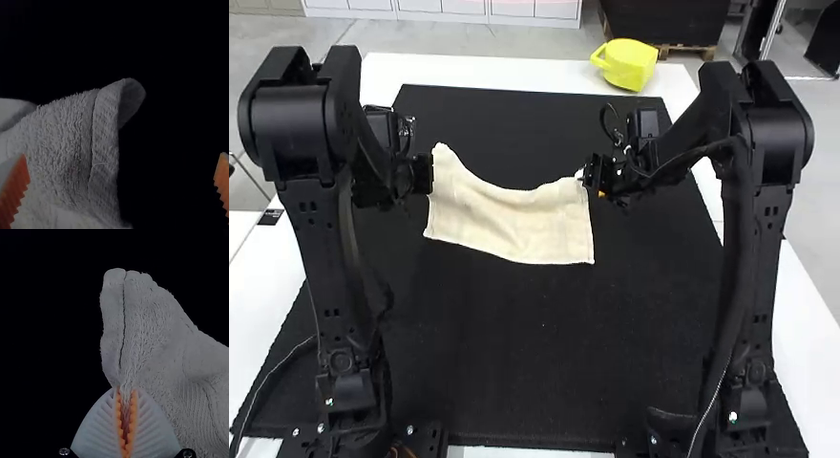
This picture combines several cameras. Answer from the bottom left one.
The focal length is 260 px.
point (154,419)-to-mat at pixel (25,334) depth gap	12.2 cm
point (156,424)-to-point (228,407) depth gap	2.9 cm
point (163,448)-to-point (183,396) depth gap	4.5 cm
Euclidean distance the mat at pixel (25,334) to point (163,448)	17.6 cm
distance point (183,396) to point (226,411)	2.8 cm
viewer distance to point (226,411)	13.5 cm
